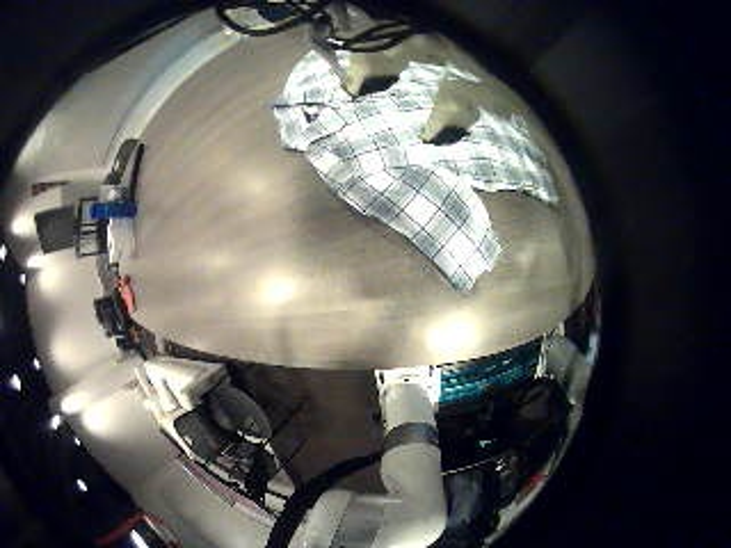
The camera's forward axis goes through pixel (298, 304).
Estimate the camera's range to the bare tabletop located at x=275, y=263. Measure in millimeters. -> 276
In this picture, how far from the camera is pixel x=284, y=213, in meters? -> 0.247
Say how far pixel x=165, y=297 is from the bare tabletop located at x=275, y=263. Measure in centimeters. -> 45.3
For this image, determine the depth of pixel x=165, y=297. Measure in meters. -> 0.480
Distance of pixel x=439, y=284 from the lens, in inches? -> 7.1
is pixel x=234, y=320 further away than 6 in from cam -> yes
